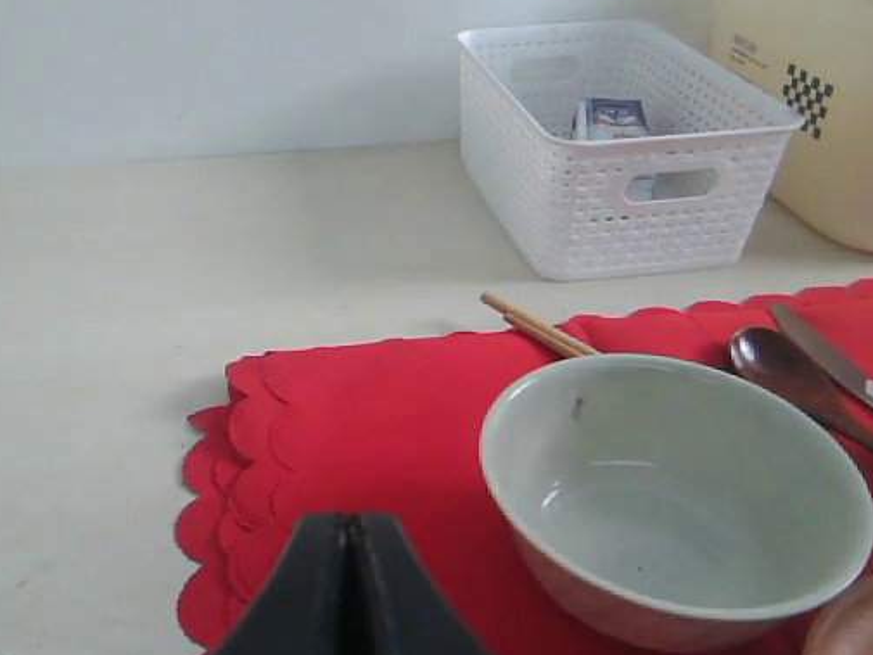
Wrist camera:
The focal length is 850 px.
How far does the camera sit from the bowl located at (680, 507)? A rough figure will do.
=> 14 inches
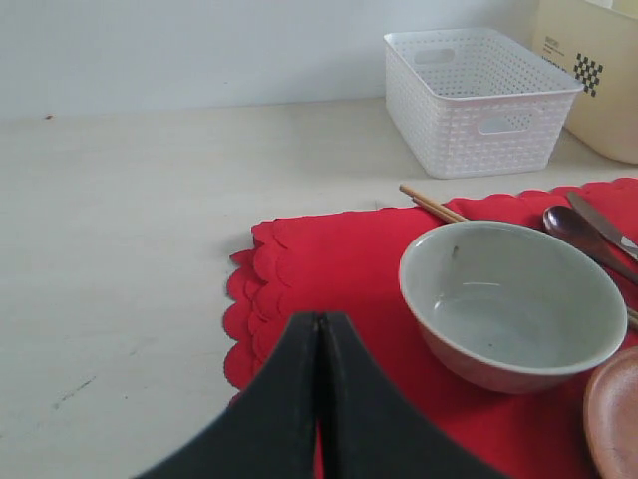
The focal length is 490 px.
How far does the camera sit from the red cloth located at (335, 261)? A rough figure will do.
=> 15 inches
